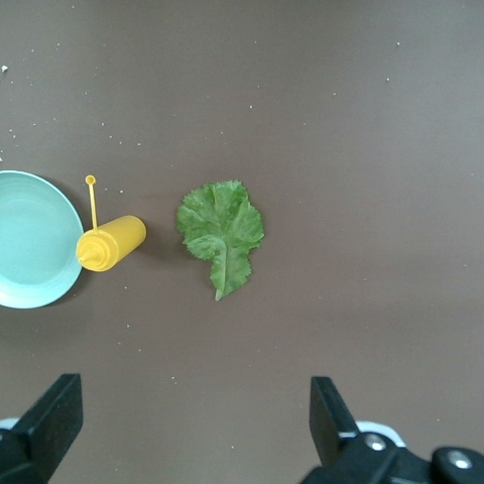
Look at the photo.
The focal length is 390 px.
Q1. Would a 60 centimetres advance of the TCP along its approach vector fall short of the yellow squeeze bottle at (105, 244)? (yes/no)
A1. No

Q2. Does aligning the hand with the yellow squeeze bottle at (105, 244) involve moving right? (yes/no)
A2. No

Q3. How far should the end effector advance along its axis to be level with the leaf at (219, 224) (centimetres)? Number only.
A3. 39.2

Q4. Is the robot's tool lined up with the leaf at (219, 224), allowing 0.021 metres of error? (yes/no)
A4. No

